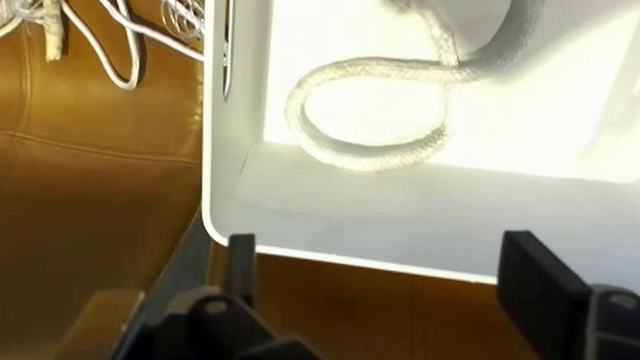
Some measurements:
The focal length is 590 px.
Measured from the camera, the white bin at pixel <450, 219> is 19.0 inches away.
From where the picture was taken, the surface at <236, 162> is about 18.6 inches away.
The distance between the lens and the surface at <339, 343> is 18.7 inches.
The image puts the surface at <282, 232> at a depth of 17.4 inches.
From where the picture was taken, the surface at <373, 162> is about 21.0 inches away.
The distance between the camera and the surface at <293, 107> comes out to 20.8 inches.
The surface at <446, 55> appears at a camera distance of 19.7 inches.
